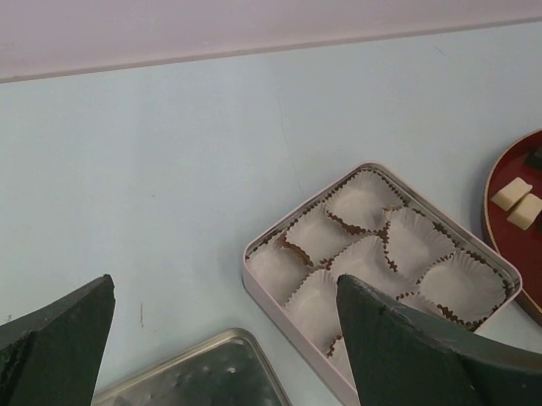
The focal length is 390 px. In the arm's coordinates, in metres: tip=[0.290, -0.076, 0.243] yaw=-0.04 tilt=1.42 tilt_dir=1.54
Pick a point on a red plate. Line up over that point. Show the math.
Red plate: pixel (516, 244)
Where the gripper would land: (244, 390)
Gap right in the image ≈ 0.285 m
Gap up in the image ≈ 0.136 m
Image right, in the arm's axes = (cos(yaw), sin(yaw)) = (cos(-0.04), sin(-0.04)) = (0.999, -0.040)
Image up, in the arm's axes = (-sin(yaw), cos(yaw)) = (0.040, 0.999)
Move = gap right × image right + gap up × image up = 0.285 × (0.999, -0.040) + 0.136 × (0.040, 0.999) = (0.290, 0.124) m
Goal = tip + move = (0.290, -0.076) + (0.290, 0.124) = (0.580, 0.048) m
Length of the move = √(0.290² + 0.124²) = 0.315 m
Lined up to begin with (within 0.02 m)? 0.315 ≥ 0.02, so no
